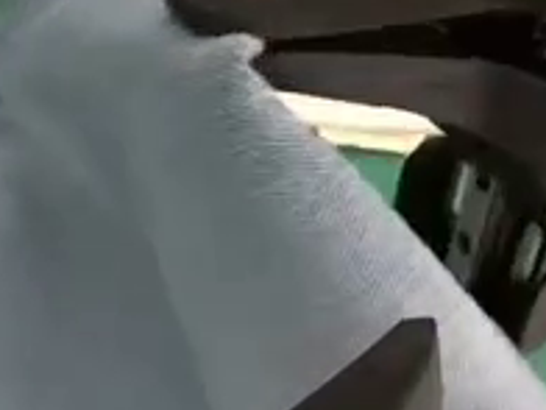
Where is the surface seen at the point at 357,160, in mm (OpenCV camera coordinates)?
(43, -22, 446)

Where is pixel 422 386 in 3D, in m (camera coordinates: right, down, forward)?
(0.015, 0.018, 0.087)

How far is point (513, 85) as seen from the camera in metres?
0.174

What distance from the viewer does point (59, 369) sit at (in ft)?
1.069

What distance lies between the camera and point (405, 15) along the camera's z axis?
161 millimetres

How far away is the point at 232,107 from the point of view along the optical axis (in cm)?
16.9

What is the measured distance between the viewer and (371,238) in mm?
170

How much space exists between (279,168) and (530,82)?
0.052 meters

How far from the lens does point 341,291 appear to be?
0.557ft

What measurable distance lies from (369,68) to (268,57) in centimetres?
1.8

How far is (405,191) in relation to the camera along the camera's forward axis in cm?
24.5

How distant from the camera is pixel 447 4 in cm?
16.1

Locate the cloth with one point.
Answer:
[137,271]
